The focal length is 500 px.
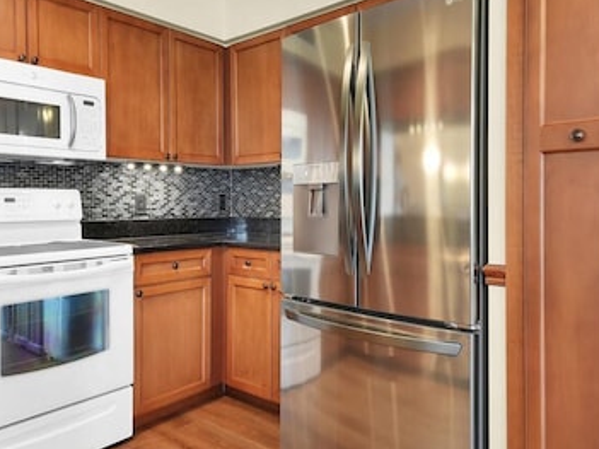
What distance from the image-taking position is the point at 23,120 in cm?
229

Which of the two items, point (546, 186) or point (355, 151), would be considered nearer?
point (546, 186)

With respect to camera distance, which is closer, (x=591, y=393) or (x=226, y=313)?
(x=591, y=393)

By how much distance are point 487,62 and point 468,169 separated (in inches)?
15.1

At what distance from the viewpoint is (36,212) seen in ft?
8.25

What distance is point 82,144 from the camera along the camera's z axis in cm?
249

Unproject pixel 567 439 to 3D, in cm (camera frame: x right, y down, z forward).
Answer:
(80, 64, 152)

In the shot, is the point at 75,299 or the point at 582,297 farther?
the point at 75,299

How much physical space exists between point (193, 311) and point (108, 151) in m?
1.01

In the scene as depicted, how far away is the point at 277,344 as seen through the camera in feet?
9.04

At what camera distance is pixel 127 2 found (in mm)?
2728

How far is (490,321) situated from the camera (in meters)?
1.66

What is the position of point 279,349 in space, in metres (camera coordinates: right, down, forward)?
(-0.11, 0.68, 2.76)

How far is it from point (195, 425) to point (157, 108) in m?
1.80

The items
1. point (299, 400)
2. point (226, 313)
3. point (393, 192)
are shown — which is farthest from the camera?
point (226, 313)

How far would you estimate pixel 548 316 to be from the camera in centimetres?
154

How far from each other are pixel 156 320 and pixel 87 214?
789mm

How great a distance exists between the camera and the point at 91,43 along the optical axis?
2.61 meters

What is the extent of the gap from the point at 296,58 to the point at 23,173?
1.60 meters

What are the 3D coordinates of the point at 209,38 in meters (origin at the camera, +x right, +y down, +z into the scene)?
(-0.60, -1.23, 3.22)

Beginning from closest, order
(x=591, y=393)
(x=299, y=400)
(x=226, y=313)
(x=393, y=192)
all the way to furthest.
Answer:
(x=591, y=393), (x=393, y=192), (x=299, y=400), (x=226, y=313)

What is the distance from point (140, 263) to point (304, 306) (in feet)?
3.13

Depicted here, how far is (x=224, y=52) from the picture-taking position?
333 centimetres
